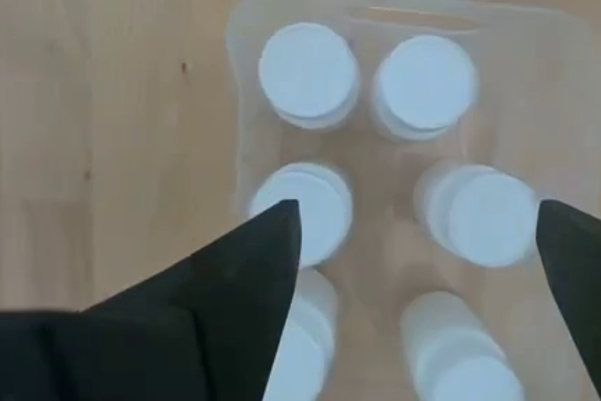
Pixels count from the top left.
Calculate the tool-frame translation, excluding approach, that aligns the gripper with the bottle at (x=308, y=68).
Left by 0.033 meters / up by 0.027 meters.

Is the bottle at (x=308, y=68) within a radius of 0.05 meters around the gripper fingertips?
No.

